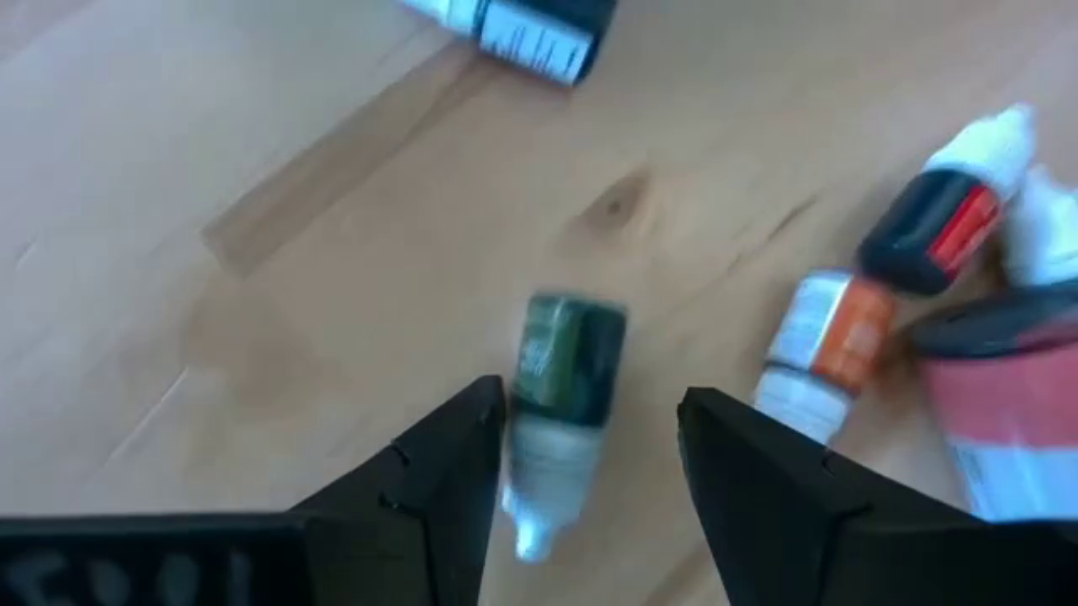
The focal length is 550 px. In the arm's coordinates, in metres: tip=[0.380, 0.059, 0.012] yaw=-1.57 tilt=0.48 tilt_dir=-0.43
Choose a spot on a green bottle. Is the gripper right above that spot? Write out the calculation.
Green bottle: at (561, 391)
Going straight down, the gripper lands at: (593, 403)
Offset right in the image ≈ -0.009 m
Offset up in the image ≈ 0.003 m
Image right, in the arm's axes = (cos(yaw), sin(yaw)) = (cos(-1.57), sin(-1.57)) = (0.001, -1.000)
Image up, in the arm's axes = (-sin(yaw), cos(yaw)) = (1.000, 0.001)
Move = offset right × image right + offset up × image up = -0.009 × (0.001, -1.000) + 0.003 × (1.000, 0.001) = (0.003, 0.009) m
New position = tip + move = (0.380, 0.059) + (0.003, 0.009) = (0.383, 0.068) m
Length of the move = √(0.003² + 0.009²) = 0.009 m
Lined up (within 0.02 m)? 0.009 < 0.02, so yes
